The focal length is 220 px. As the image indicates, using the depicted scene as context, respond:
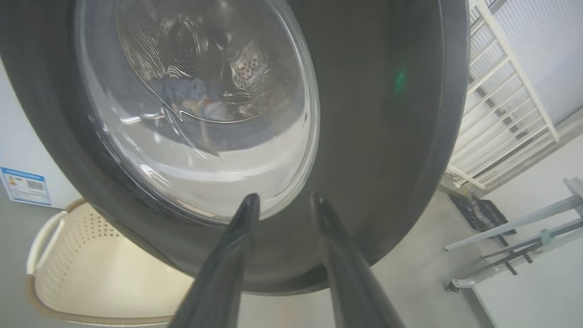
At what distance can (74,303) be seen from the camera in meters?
0.388

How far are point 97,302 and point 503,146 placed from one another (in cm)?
243.4

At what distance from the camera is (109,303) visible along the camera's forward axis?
0.417 m

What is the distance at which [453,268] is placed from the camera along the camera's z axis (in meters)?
1.186

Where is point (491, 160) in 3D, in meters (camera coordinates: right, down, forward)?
(1.643, -0.006, 1.785)

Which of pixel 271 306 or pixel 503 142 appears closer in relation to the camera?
pixel 271 306

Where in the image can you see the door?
(374, 136)

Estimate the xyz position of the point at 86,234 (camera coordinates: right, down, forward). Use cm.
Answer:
(-41.7, 15.0, 43.8)

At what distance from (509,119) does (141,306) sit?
2229 mm

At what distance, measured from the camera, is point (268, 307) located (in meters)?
0.567

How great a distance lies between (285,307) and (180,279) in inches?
11.03

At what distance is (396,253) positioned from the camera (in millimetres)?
1010

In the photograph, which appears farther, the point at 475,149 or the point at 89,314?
the point at 475,149

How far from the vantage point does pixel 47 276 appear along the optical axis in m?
0.339

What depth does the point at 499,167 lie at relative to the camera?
1.825 meters

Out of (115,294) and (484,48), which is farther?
(484,48)

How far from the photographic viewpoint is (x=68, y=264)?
1.327 ft

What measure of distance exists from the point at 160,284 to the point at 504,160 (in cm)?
243.1
